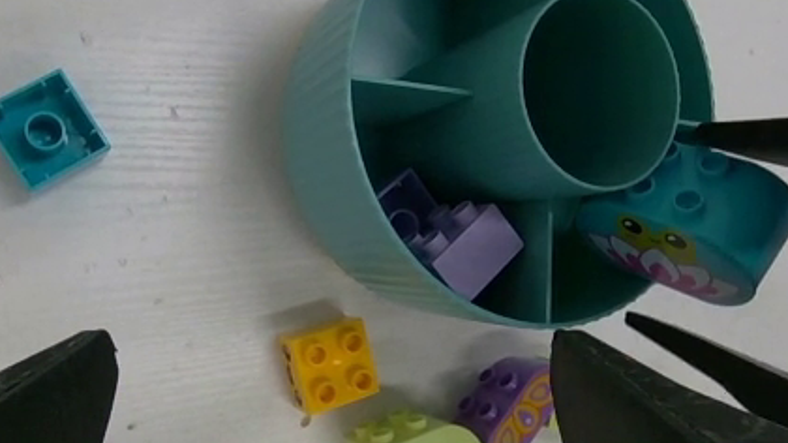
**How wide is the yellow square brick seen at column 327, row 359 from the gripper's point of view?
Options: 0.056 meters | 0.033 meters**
0.033 meters

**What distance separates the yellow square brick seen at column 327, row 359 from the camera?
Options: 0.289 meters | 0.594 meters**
0.289 meters

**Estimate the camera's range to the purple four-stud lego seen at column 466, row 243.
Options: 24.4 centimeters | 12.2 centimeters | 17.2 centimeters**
24.4 centimeters

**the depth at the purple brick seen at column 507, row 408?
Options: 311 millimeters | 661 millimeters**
311 millimeters

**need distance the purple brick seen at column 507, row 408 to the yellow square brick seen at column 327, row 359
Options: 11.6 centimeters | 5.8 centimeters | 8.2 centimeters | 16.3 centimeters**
8.2 centimeters

